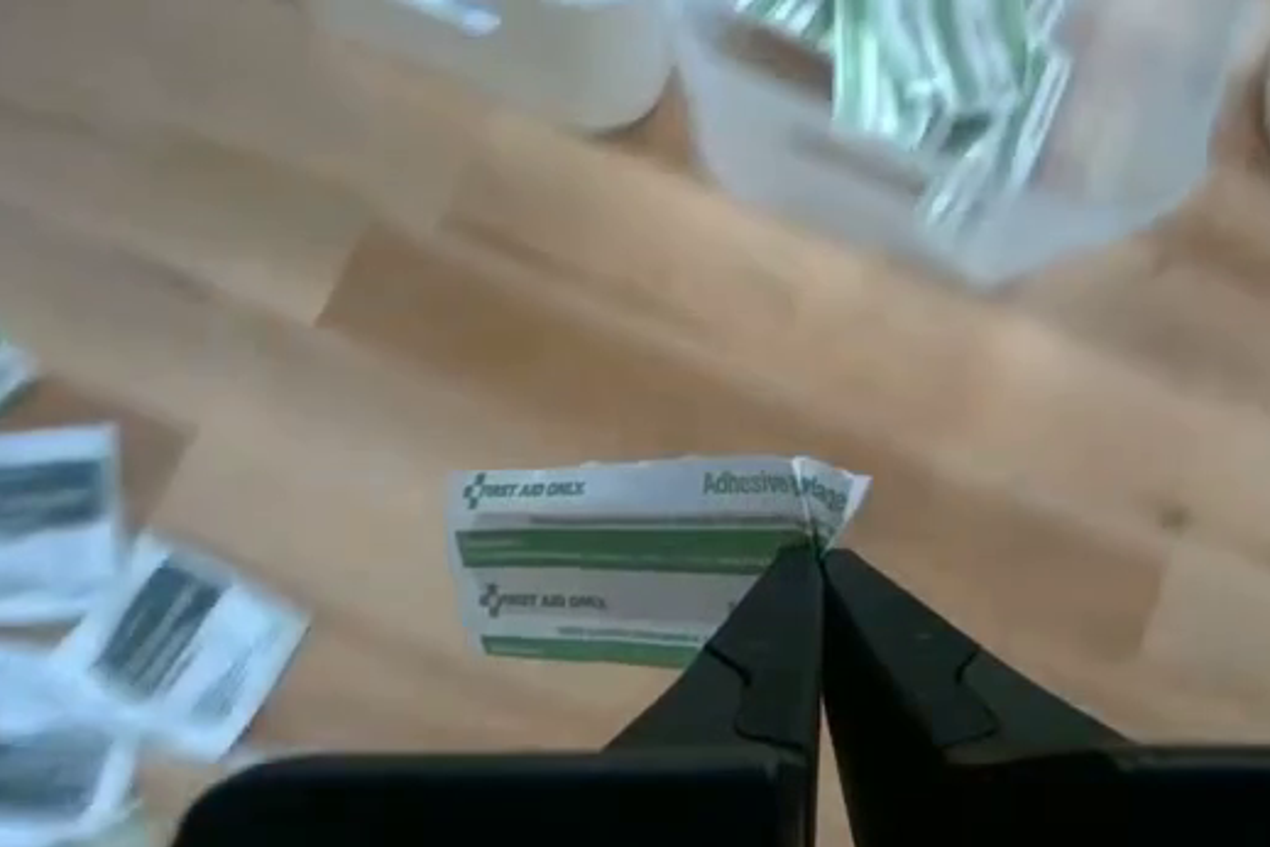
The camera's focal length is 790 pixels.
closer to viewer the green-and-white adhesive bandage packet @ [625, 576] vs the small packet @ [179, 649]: The green-and-white adhesive bandage packet
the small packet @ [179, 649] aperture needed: 55 millimeters
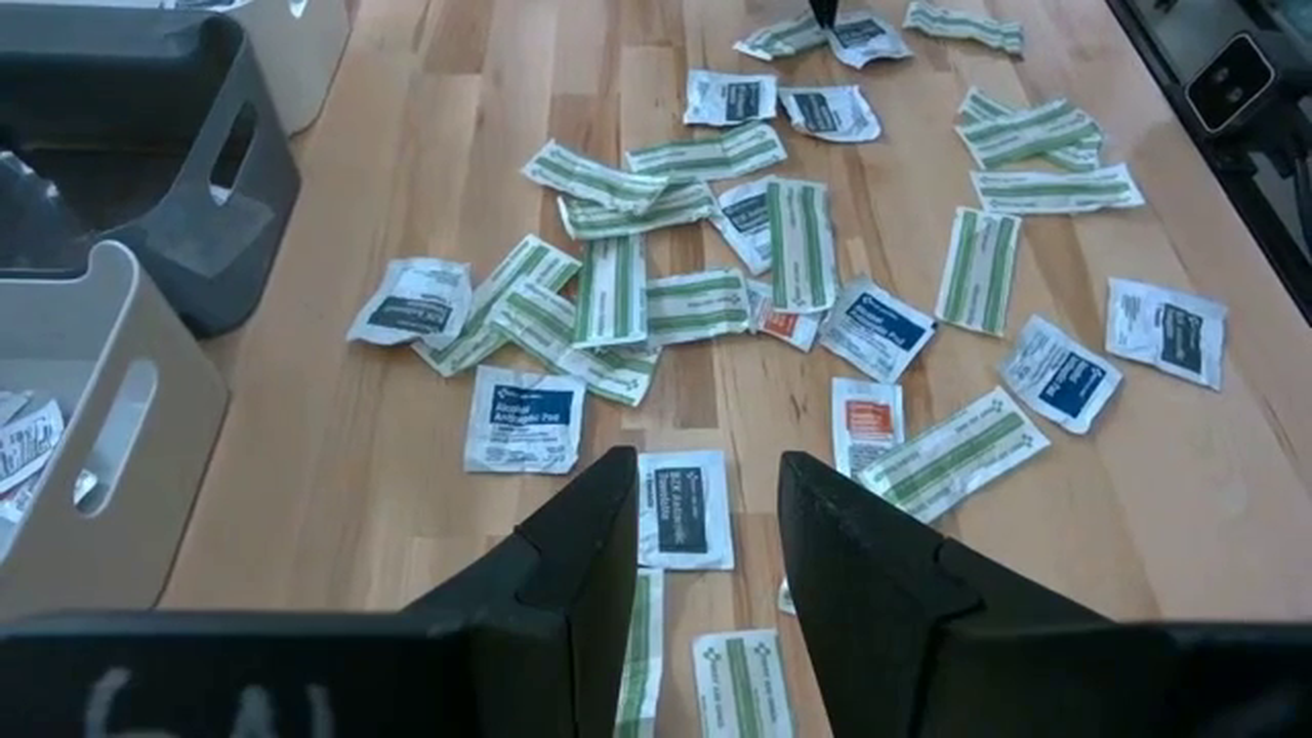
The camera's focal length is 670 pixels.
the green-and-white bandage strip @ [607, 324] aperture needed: 33 millimeters
